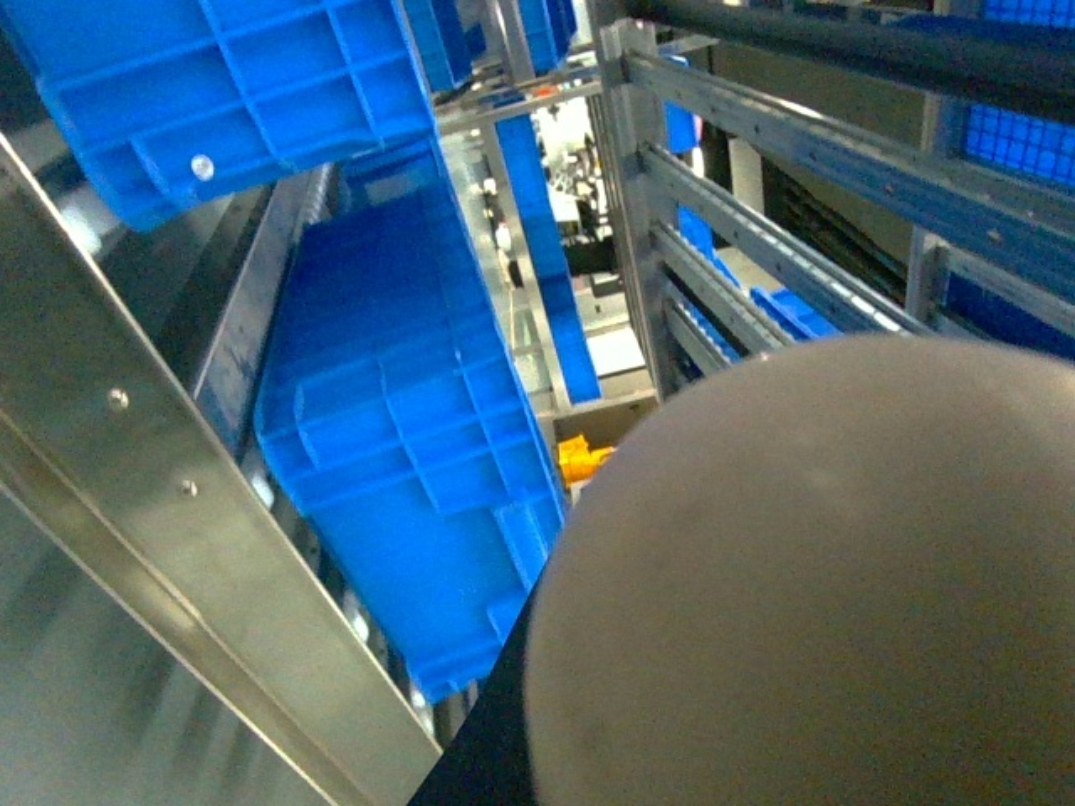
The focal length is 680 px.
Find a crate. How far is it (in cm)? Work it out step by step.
Position in the image: (185, 101)
Opposite edges: (52, 115), (430, 115)
Apparent span = 430 − 52 = 378 px
Actual span ≈ 16.0 cm
Distance = focal length × actual span / apparent span = 680 × 16.0 / 378 = 28.8 cm
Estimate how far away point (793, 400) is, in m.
0.08
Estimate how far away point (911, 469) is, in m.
0.07
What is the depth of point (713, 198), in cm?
92.0
